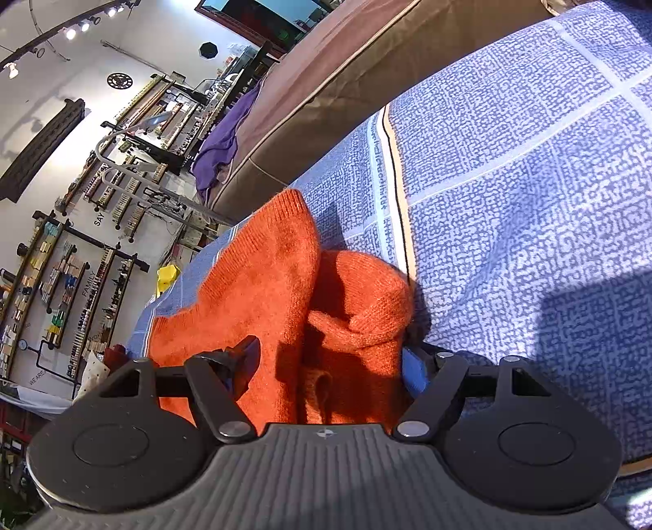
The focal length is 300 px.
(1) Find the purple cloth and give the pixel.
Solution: 220,138
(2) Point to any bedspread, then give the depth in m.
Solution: 509,203, 0.12 metres
